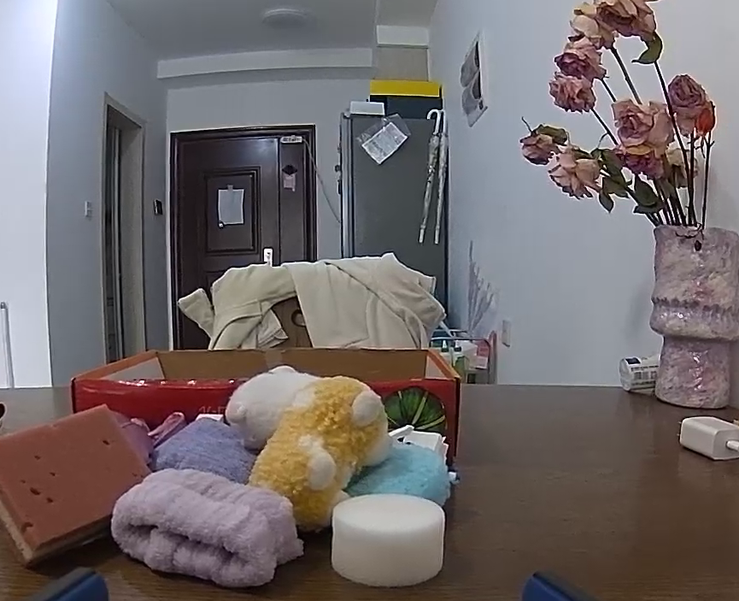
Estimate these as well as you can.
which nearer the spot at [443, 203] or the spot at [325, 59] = The spot at [443, 203].
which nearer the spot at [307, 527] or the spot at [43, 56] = The spot at [307, 527].
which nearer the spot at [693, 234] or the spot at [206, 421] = The spot at [206, 421].
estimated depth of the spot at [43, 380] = 2.9 meters.
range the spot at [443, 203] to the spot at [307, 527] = 3.1 meters.
